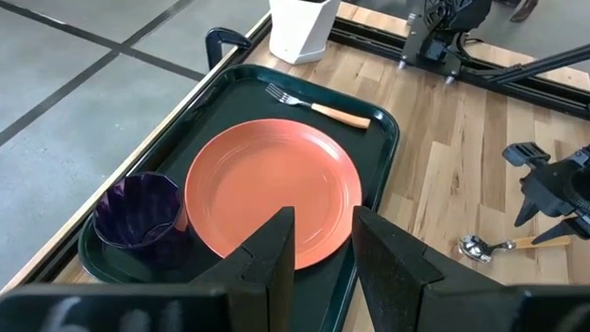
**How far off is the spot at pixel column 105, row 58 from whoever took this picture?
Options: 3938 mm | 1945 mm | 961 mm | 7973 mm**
1945 mm

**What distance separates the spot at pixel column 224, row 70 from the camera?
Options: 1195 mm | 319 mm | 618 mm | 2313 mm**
618 mm

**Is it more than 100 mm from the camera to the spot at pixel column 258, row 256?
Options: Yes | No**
No

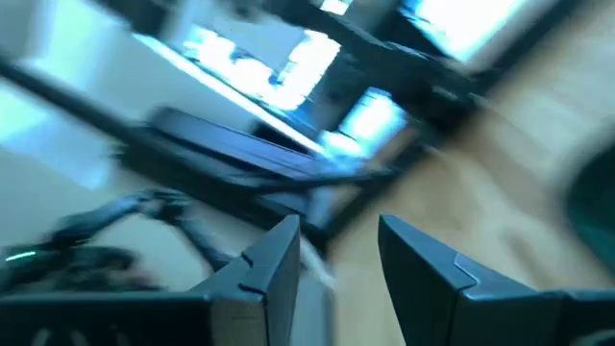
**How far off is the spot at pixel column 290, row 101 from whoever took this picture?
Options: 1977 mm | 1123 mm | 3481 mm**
3481 mm

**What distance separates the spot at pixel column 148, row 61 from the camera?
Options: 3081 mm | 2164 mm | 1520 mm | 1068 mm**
3081 mm

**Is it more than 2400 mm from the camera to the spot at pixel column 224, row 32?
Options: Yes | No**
Yes

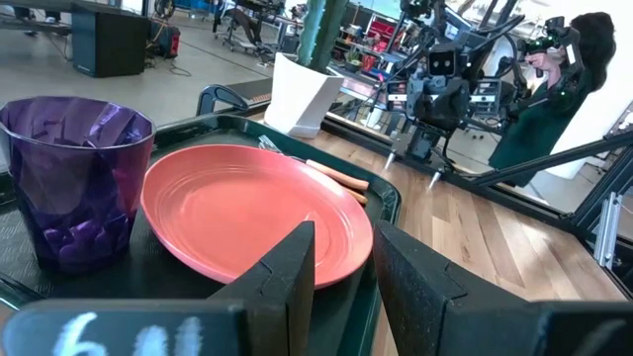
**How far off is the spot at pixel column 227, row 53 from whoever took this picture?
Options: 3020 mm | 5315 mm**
5315 mm

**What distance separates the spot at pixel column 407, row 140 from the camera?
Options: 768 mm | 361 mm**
768 mm

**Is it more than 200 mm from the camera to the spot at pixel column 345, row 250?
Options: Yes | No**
Yes

